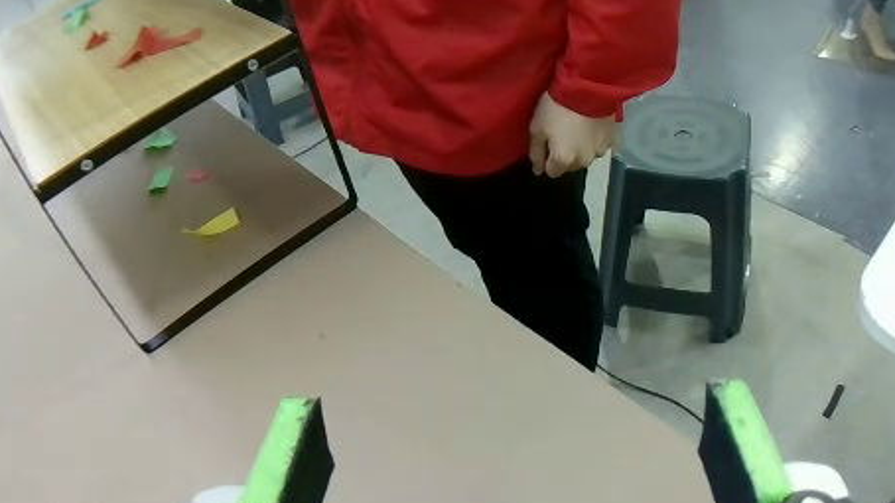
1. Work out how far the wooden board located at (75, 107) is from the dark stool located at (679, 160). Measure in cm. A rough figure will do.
Around 105 centimetres, point to point.
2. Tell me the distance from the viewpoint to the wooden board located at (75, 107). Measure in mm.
Roughly 450 millimetres from the viewpoint.
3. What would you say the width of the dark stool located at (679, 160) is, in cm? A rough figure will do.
Looks like 28 centimetres.
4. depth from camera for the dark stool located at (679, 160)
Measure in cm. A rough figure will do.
Depth: 127 centimetres.
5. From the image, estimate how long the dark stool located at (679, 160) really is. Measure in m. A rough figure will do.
0.44 metres end to end.
